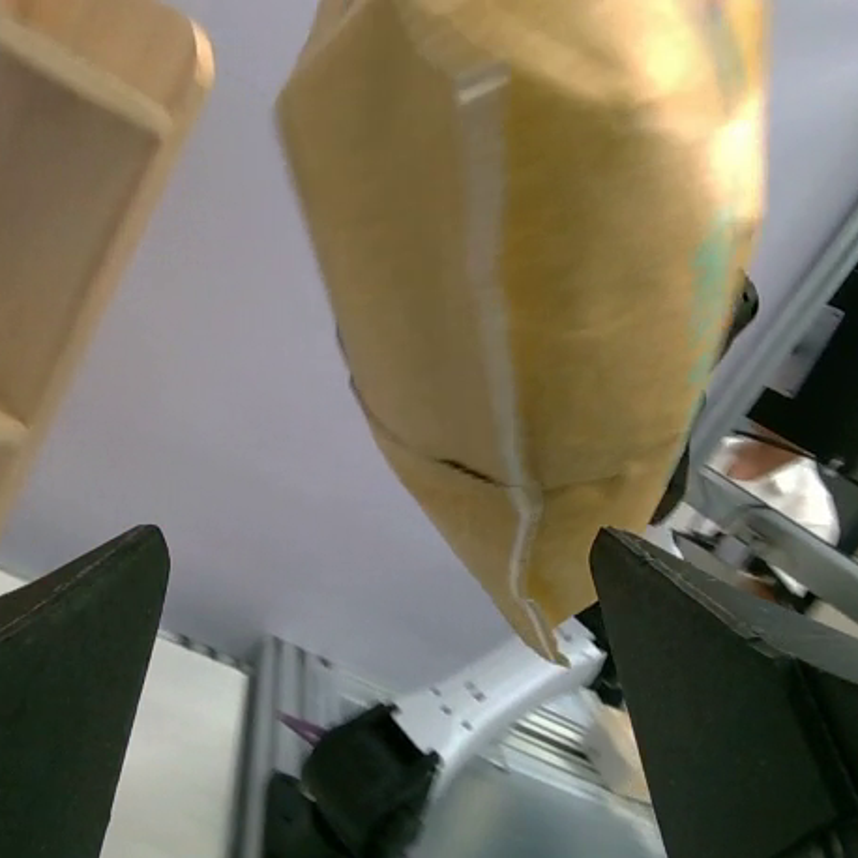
Q1. i need the depth for the yellow bag at 531,177
(a) 4.3 inches
(b) 9.2 inches
(c) 2.0 inches
A1. a

Q2. I need to line up with the yellow bag at 531,177. How far sideways?
(a) left 0.9 inches
(b) right 0.9 inches
A2. b

